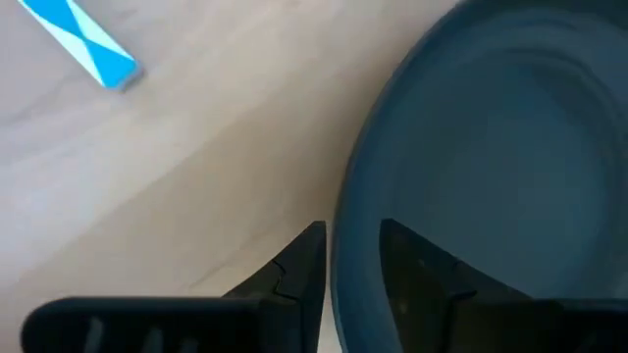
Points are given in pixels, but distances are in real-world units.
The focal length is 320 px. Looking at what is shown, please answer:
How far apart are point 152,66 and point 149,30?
0.51 inches

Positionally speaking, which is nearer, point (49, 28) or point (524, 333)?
point (524, 333)

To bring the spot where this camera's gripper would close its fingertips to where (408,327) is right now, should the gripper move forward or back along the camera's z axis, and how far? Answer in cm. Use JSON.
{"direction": "back", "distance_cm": 3.3}

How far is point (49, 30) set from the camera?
0.347ft

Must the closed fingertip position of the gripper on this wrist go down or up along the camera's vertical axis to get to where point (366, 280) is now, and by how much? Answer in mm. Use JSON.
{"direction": "down", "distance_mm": 28}

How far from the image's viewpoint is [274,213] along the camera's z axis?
146mm

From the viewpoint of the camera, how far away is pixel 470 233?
169mm

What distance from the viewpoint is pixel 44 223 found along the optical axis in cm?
12.1

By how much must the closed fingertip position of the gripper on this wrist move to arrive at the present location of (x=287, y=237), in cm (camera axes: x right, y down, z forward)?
(-2.4, 0.8, 4.0)

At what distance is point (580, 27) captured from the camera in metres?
0.16

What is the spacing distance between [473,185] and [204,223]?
134mm

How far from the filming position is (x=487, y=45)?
14.7 centimetres

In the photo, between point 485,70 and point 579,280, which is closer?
point 485,70

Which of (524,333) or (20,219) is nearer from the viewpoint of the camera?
(524,333)

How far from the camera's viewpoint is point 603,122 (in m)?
0.18

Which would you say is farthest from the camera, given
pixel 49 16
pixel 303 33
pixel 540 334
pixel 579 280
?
pixel 579 280

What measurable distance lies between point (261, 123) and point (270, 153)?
0.045 ft

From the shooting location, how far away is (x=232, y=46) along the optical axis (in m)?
0.13

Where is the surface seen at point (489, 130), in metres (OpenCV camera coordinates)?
(0.088, -0.025, 0.161)

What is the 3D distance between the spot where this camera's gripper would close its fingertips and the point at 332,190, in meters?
0.04

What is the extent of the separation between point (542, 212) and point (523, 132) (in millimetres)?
49

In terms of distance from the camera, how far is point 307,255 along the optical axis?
0.08 m

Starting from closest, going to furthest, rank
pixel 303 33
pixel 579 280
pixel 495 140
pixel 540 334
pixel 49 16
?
pixel 540 334, pixel 49 16, pixel 303 33, pixel 495 140, pixel 579 280

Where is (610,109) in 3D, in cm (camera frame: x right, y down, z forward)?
(16.3, -3.9, 17.4)

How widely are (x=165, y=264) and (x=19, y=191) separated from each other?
0.06 metres

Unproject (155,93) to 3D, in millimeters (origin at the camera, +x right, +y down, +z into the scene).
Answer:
(-64, -34, 124)

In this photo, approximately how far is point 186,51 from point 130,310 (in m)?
0.12
